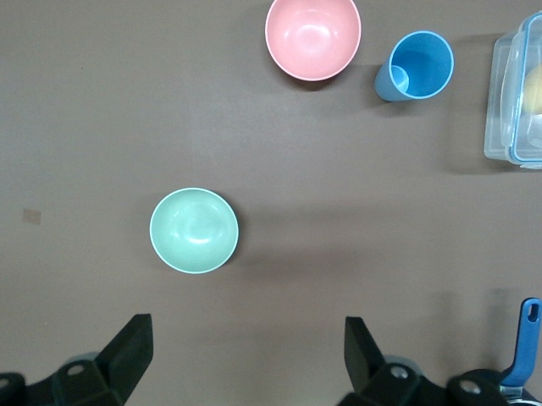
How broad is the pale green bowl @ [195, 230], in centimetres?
13.9 cm
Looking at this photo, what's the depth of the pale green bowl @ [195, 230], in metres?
0.549 m
